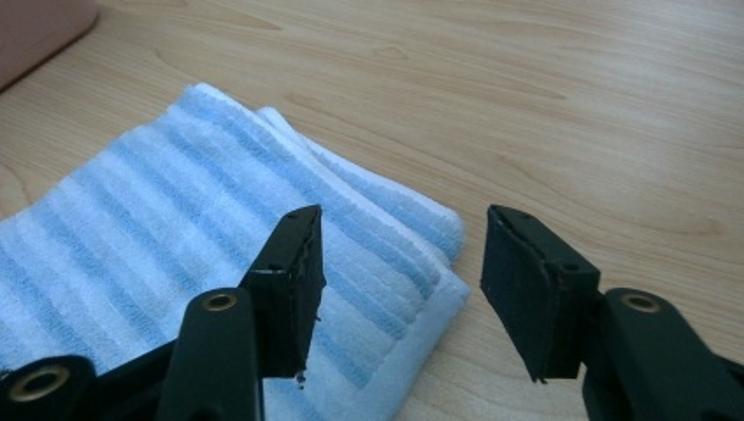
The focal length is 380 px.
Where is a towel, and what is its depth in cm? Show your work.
Pixel: (146, 232)
Edge pixels: (22, 210), (467, 295)
Apparent span = √((467 − 22)² + (295 − 210)²) = 453 px
True span ≈ 17.0 cm
Depth = focal length × true span / apparent span = 380 × 17.0 / 453 = 14.3 cm
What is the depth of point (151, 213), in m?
0.145
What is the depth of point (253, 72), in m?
0.217
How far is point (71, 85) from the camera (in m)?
0.210
